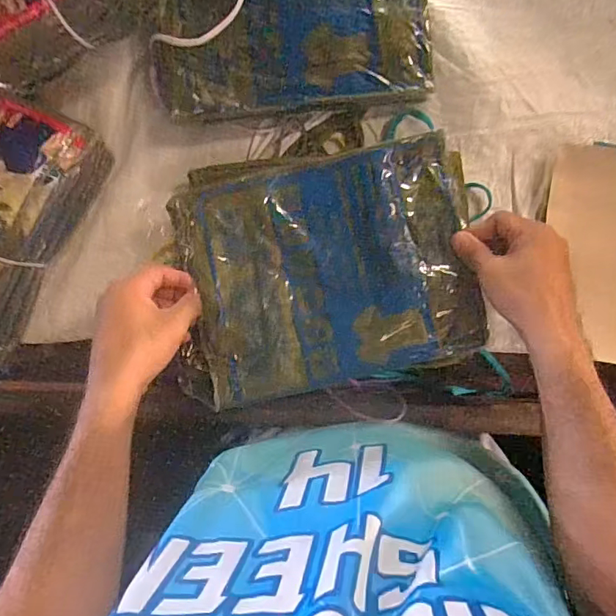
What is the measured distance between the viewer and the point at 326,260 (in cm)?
47.9

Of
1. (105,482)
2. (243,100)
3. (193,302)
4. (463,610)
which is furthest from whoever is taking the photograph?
(243,100)

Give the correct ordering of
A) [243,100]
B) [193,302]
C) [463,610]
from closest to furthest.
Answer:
[463,610] → [193,302] → [243,100]

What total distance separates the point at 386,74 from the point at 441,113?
0.074 meters

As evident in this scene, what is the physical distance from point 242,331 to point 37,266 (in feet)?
0.789

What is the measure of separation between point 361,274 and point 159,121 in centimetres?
28.6

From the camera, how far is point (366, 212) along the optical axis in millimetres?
476

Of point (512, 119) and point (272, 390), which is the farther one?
point (512, 119)

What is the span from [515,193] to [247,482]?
15.52 inches

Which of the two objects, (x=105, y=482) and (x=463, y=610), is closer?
(x=463, y=610)

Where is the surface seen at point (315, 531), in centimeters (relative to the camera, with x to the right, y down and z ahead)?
(0.5, 14.6, 32.3)

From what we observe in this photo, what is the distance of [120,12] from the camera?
0.456 meters

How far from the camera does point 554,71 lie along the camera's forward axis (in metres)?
0.525

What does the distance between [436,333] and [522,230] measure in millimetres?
118

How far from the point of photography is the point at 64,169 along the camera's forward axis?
496 millimetres

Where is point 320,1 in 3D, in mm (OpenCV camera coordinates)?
(12, -306, 496)

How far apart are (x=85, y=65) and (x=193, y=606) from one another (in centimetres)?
56.9

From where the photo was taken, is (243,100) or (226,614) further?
(243,100)

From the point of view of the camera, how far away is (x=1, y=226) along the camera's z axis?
471 millimetres

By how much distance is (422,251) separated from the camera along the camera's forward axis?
0.470 meters

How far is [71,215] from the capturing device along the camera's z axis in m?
0.542

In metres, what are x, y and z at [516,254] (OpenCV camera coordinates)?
(0.176, -0.045, 0.419)

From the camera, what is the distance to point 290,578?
0.281m
